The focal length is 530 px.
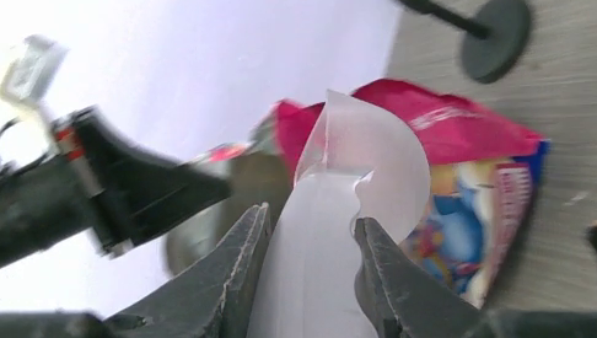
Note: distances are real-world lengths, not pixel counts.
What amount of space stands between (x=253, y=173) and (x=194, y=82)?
459 millimetres

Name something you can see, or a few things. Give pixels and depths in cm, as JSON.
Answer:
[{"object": "scoop", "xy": [344, 173], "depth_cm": 16.6}]

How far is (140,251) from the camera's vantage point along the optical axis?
0.82m

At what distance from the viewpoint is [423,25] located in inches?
31.41

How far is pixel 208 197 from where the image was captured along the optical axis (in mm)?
410

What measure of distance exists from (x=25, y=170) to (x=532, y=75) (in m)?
0.49

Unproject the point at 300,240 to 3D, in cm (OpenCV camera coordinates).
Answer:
(0.1, 1.7, 13.0)

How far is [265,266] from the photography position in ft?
0.39

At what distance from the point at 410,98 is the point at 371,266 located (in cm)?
40.1

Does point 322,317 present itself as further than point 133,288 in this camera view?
No

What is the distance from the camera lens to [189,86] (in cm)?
81.9

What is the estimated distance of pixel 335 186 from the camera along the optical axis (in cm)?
15.4

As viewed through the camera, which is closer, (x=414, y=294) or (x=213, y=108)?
(x=414, y=294)

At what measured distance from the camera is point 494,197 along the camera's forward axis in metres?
0.45

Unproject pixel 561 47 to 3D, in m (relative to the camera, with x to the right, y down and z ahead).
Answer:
(0.273, -0.126, 0.532)

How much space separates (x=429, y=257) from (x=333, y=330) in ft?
1.14

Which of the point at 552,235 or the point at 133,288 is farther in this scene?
the point at 133,288

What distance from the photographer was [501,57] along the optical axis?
0.59 m
